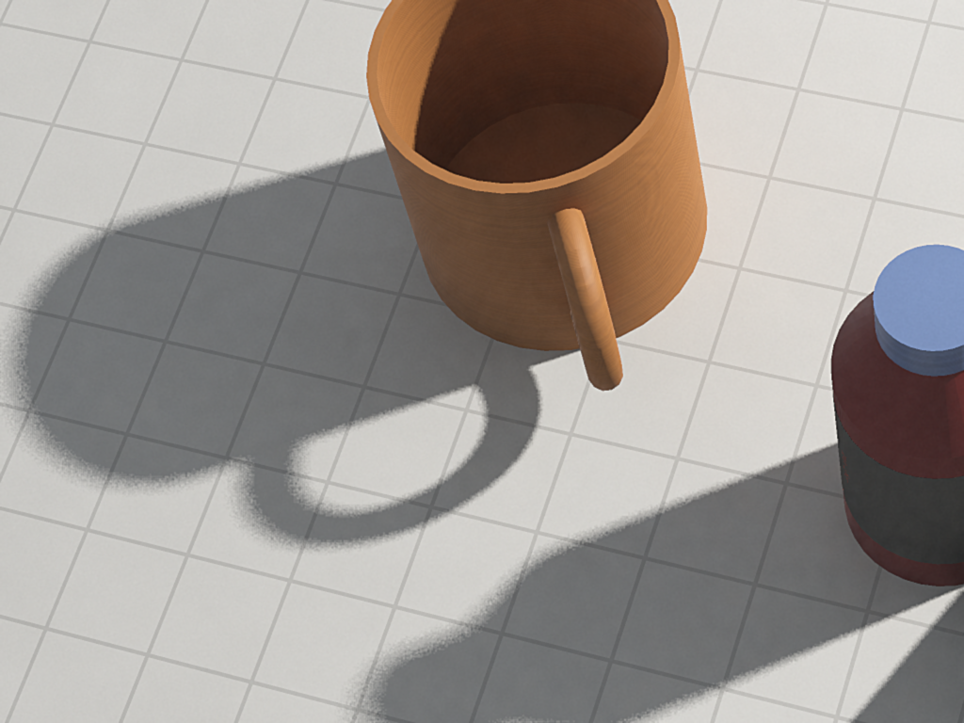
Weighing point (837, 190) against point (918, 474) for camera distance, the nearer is point (918, 474).
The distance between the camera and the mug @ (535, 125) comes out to 91 cm.
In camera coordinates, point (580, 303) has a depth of 80 cm.
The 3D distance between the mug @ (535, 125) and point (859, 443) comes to 19 cm.
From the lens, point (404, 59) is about 85 cm away.
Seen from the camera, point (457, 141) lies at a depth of 90 cm.
